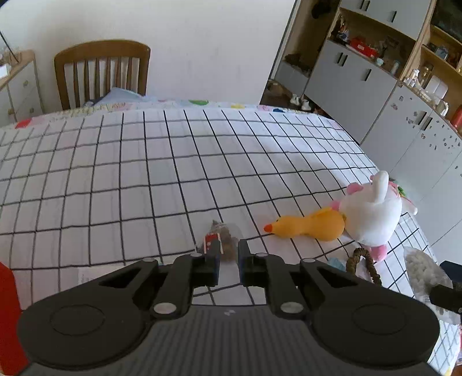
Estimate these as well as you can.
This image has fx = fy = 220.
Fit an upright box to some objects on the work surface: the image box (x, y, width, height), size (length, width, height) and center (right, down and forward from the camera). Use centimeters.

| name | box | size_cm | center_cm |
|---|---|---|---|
| yellow rubber duck toy | [264, 207, 81, 35] | [10.4, 3.1, 3.6] | [9.1, 4.6, 25.0] |

